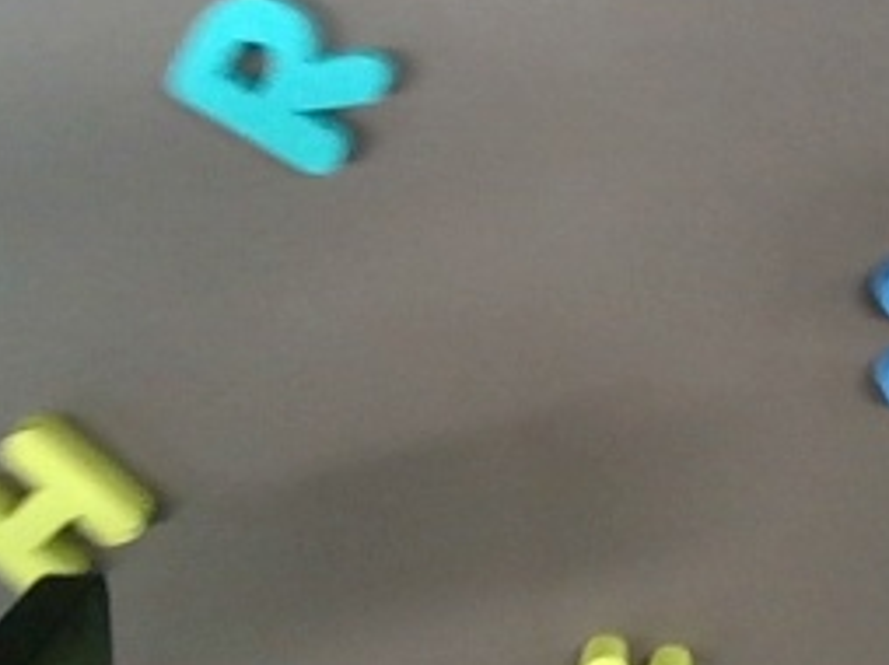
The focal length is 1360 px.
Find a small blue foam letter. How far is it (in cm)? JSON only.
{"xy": [274, 103], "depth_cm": 25.0}
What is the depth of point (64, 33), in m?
0.25
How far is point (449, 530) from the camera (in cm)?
28.3
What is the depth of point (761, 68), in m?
0.26
